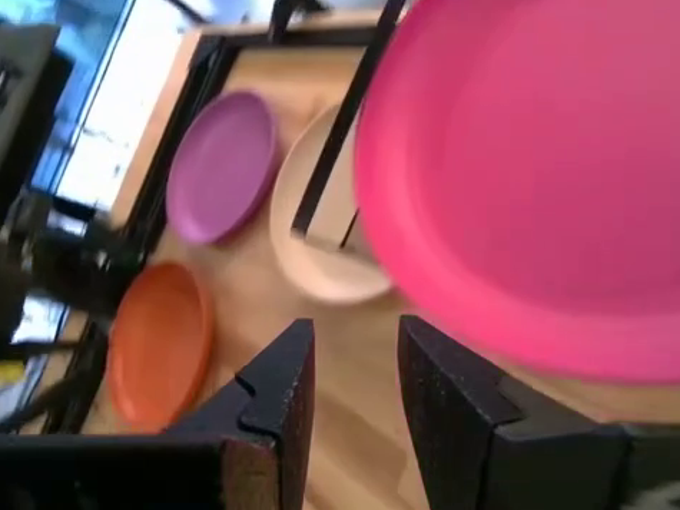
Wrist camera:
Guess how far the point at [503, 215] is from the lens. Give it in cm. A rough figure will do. Approximately 20cm.
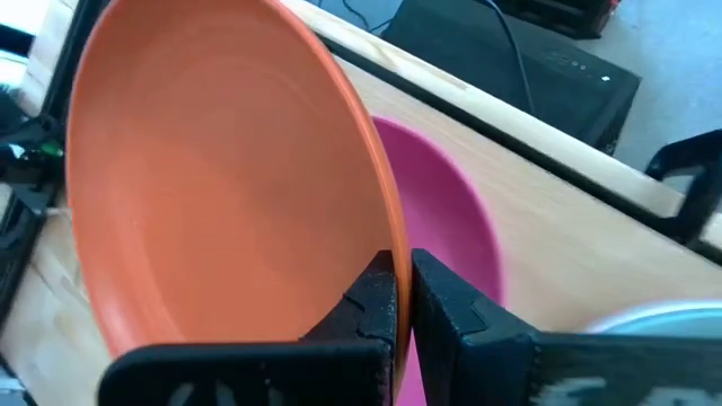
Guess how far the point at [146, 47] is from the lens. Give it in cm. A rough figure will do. Approximately 15cm.
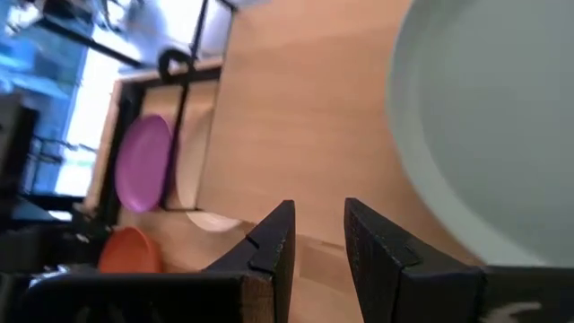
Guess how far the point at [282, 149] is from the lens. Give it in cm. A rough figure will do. Approximately 23cm.
